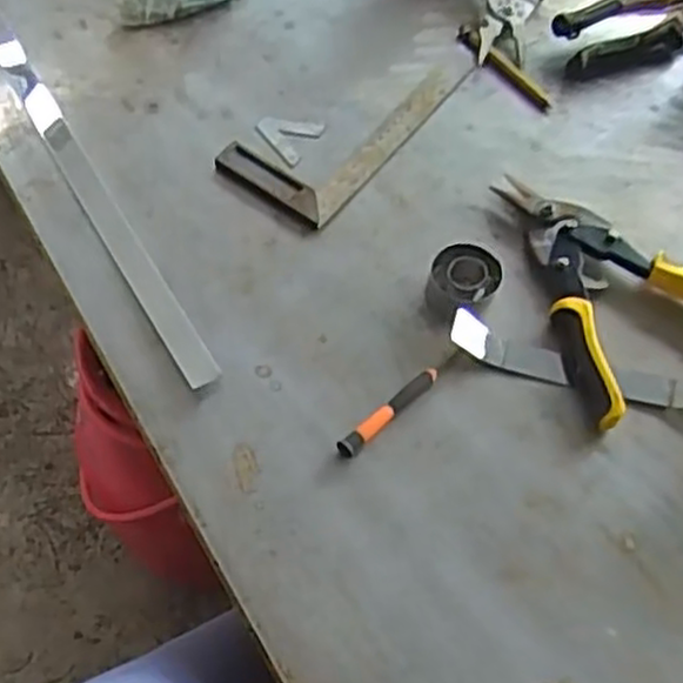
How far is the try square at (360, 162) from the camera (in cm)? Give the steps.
Edge pixels: (215, 168), (475, 69)
Actual size ~ 24.5 cm
Size in the image = sqrt((475 - 215)**2 + (168 - 69)**2) = 278 px
Focal length ~ 830 px
Distance from the camera = focal length * actual size / size in the image = 830 * 24.5 / 278 = 73.1 cm
